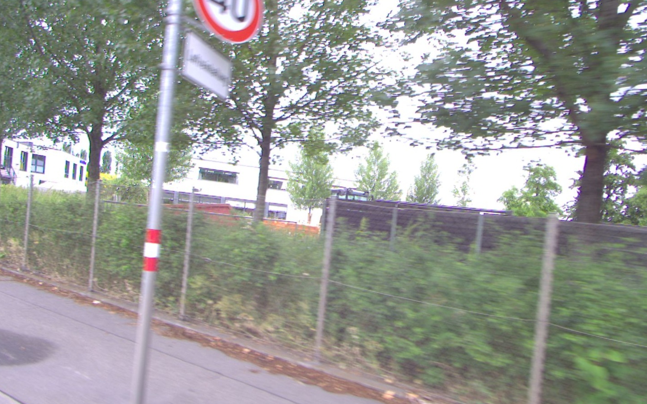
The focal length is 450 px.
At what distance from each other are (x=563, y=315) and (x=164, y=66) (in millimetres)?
3280

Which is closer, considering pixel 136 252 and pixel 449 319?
pixel 449 319

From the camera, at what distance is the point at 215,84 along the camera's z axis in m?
3.55

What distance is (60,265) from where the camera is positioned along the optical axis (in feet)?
24.0

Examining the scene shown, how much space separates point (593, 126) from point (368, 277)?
2219 mm

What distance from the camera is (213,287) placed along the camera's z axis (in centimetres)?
554

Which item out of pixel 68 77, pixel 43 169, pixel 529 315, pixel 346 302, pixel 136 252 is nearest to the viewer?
pixel 529 315

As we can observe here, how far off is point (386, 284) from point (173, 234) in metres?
3.05

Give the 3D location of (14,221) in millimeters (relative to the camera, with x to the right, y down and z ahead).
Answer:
(-5431, 345, 8089)

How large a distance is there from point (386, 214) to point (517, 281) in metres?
8.31

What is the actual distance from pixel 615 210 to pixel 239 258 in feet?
138

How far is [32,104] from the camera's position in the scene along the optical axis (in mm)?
7651

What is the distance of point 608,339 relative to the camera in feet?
10.1

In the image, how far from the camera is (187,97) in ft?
18.6

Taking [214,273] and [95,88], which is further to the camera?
[95,88]

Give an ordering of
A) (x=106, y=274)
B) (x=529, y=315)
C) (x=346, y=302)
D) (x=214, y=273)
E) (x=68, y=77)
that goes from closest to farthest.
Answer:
1. (x=529, y=315)
2. (x=346, y=302)
3. (x=214, y=273)
4. (x=106, y=274)
5. (x=68, y=77)

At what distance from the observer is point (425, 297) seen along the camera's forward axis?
13.4ft

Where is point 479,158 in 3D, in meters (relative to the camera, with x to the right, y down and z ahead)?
(1.94, -0.52, 5.52)

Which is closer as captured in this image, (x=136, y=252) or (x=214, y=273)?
(x=214, y=273)

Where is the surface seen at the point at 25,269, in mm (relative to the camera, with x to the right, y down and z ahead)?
(-4983, 1100, 7627)

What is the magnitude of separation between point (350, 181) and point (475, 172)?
159 feet

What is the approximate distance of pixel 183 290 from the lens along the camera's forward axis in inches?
261

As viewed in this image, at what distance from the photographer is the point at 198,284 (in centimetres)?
537
